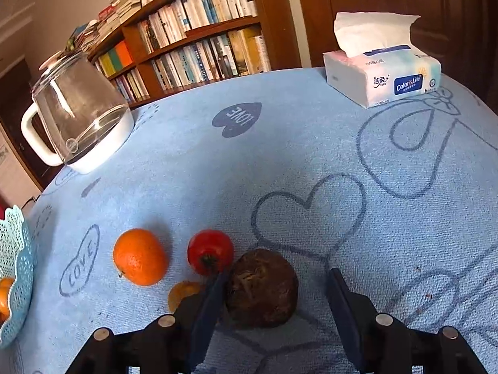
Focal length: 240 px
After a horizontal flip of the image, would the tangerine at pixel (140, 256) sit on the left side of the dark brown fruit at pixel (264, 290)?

No.

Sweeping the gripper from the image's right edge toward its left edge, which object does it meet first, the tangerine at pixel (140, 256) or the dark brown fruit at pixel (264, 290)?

The dark brown fruit.

